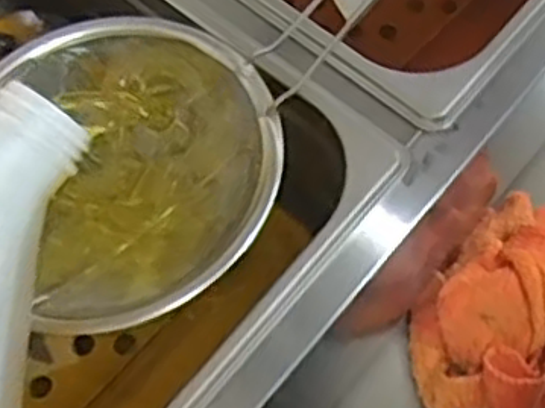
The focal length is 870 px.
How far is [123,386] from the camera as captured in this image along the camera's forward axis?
0.490 m

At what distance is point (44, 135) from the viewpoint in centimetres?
30.7

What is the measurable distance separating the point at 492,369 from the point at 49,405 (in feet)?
0.747

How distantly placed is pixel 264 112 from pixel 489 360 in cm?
20.2

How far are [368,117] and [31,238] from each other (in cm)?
16.1

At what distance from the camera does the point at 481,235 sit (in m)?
0.513

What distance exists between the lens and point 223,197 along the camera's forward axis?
1.215ft

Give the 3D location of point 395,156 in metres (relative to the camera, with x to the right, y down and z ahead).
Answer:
(0.057, -0.021, 0.396)

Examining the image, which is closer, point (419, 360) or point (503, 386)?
point (503, 386)

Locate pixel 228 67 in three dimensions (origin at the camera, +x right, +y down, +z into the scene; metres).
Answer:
(-0.018, -0.060, 0.383)

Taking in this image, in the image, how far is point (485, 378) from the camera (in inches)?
18.60

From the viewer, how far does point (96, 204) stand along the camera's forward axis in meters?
0.385

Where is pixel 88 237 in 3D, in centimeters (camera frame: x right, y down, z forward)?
(-7.4, 1.3, 38.1)

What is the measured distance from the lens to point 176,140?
15.12 inches

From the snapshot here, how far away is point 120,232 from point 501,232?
0.234m

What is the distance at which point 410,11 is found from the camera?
552 mm

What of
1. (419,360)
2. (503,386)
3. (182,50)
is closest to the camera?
(182,50)

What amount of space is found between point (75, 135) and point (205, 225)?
0.077 metres

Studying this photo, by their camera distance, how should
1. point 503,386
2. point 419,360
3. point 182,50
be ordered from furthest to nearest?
point 419,360 → point 503,386 → point 182,50

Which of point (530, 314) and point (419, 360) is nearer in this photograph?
point (530, 314)

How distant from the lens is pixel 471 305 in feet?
1.579

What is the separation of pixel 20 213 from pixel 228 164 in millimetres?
95

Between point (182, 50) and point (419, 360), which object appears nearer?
point (182, 50)
